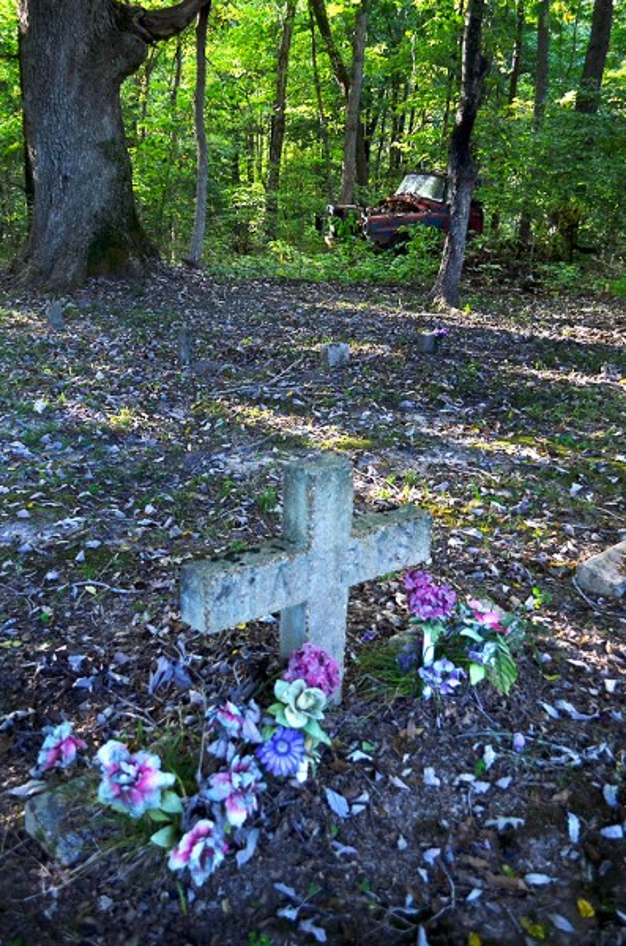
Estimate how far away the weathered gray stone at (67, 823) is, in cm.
221.7
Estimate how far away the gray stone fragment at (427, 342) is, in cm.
787.1
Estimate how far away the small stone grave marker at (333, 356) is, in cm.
753.1
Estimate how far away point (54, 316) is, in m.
8.945
